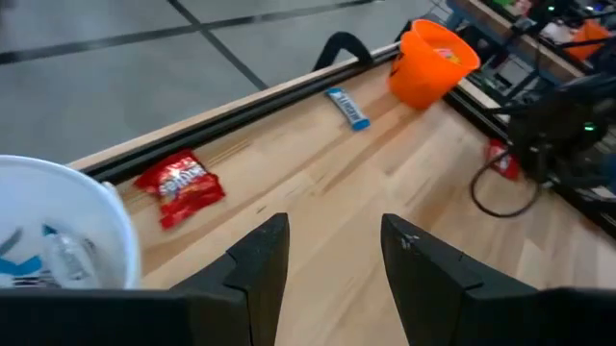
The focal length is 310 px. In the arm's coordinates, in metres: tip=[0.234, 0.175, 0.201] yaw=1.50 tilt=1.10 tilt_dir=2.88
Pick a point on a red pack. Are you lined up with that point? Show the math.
Red pack: pixel (179, 187)
Spot straight below the gripper: below the picture
Error right in the picture: about -0.083 m
Error up in the picture: about 0.140 m
Picture right, in the arm's axes = (cos(yaw), sin(yaw)) = (cos(1.50), sin(1.50)) = (0.071, 0.997)
Picture up, in the arm's axes = (-sin(yaw), cos(yaw)) = (-0.997, 0.071)
Move = error right * picture right + error up * picture up = -0.083 * (0.071, 0.997) + 0.140 * (-0.997, 0.071) = (-0.145, -0.073) m
New position = tip + move = (0.234, 0.175) + (-0.145, -0.073) = (0.089, 0.102) m
Length of the move = sqrt((-0.145)^2 + (-0.073)^2) = 0.162 m
Lined up (within 0.02 m)? 0.162 >= 0.02, so no
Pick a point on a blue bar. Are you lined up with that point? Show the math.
Blue bar: pixel (347, 109)
Spot straight below the gripper: below the picture
Error right in the picture: about 0.122 m
Error up in the picture: about 0.362 m
Picture right, in the arm's axes = (cos(yaw), sin(yaw)) = (cos(1.50), sin(1.50)) = (0.071, 0.997)
Picture up, in the arm's axes = (-sin(yaw), cos(yaw)) = (-0.997, 0.071)
Move = error right * picture right + error up * picture up = 0.122 * (0.071, 0.997) + 0.362 * (-0.997, 0.071) = (-0.352, 0.147) m
New position = tip + move = (0.234, 0.175) + (-0.352, 0.147) = (-0.118, 0.322) m
Length of the move = sqrt((-0.352)^2 + 0.147^2) = 0.381 m
Lined up (within 0.02 m)? 0.381 >= 0.02, so no
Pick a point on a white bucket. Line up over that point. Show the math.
White bucket: pixel (59, 239)
Spot straight below the gripper: below the picture
Error right in the picture: about -0.141 m
Error up in the picture: about 0.049 m
Picture right, in the arm's axes = (cos(yaw), sin(yaw)) = (cos(1.50), sin(1.50)) = (0.071, 0.997)
Picture up, in the arm's axes = (-sin(yaw), cos(yaw)) = (-0.997, 0.071)
Move = error right * picture right + error up * picture up = -0.141 * (0.071, 0.997) + 0.049 * (-0.997, 0.071) = (-0.059, -0.137) m
New position = tip + move = (0.234, 0.175) + (-0.059, -0.137) = (0.175, 0.038) m
Length of the move = sqrt((-0.059)^2 + (-0.137)^2) = 0.149 m
Lined up to begin with (within 0.02 m)? 0.149 >= 0.02, so no
